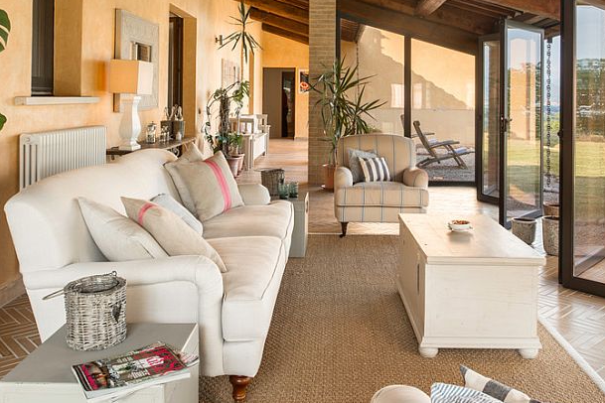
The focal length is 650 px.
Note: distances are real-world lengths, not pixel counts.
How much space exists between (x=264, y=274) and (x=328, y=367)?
54 centimetres

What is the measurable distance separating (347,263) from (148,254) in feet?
8.44

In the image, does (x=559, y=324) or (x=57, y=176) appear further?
(x=559, y=324)

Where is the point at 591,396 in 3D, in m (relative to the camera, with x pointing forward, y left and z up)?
(2.74, -1.23, -0.83)

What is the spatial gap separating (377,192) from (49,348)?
4072 millimetres

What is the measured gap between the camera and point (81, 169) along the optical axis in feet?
10.8

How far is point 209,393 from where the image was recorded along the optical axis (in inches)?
110

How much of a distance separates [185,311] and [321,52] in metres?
6.95

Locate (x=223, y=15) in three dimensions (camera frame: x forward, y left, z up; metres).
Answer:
(11.20, 1.38, 3.24)

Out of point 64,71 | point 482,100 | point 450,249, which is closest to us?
point 450,249

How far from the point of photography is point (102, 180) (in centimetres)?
331

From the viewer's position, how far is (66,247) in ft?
8.66

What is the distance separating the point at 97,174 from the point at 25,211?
82 cm

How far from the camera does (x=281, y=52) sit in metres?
17.9

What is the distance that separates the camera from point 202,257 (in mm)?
2650

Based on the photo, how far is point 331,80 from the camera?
8.82 metres

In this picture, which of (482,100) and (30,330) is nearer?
(30,330)

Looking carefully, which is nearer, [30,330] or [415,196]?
[30,330]

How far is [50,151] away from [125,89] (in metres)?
1.32

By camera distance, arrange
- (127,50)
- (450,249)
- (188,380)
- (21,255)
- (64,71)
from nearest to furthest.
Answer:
(188,380) → (21,255) → (450,249) → (64,71) → (127,50)

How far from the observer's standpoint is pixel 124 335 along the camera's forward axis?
2274mm

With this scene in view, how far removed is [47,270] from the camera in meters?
2.59

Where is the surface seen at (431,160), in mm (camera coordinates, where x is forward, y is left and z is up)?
(9491, -1911, 610)
